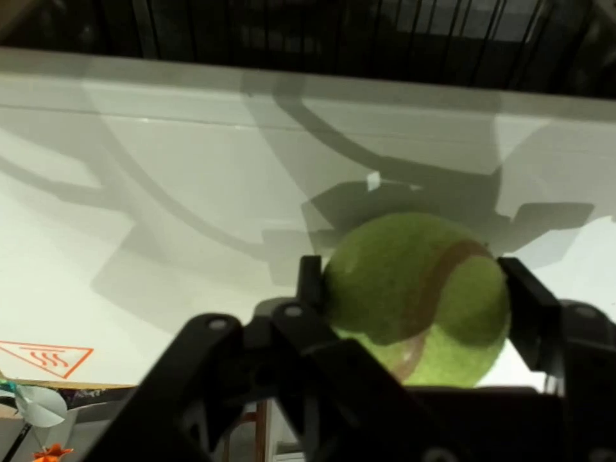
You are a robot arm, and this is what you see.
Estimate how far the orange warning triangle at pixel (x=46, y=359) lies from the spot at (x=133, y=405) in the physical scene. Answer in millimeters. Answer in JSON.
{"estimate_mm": 206}
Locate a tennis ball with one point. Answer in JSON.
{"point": [416, 301]}
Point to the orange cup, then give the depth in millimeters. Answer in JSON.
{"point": null, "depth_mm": null}
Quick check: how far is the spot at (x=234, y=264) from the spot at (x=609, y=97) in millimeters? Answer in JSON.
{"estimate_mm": 196}
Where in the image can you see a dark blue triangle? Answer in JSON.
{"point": null}
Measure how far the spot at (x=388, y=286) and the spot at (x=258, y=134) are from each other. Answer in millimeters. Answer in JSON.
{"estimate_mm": 62}
